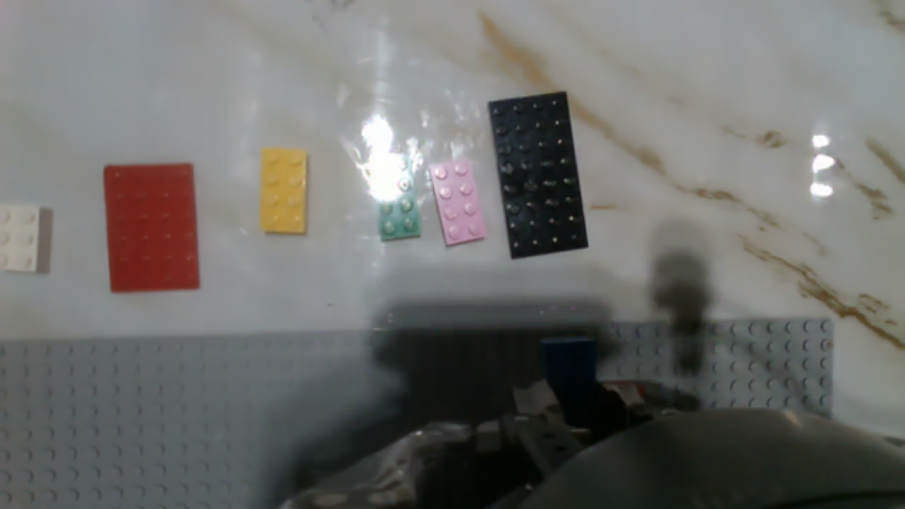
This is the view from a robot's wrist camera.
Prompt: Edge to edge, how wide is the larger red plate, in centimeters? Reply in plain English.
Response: Maybe 3 cm.

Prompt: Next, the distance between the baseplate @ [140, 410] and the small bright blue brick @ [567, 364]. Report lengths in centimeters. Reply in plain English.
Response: About 16 cm.

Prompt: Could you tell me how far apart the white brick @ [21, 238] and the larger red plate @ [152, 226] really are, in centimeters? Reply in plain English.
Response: Around 4 cm.

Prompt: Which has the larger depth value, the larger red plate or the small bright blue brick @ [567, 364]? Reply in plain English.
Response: The larger red plate, it's more distant.

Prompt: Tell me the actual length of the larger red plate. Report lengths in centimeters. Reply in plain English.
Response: Roughly 5 cm.

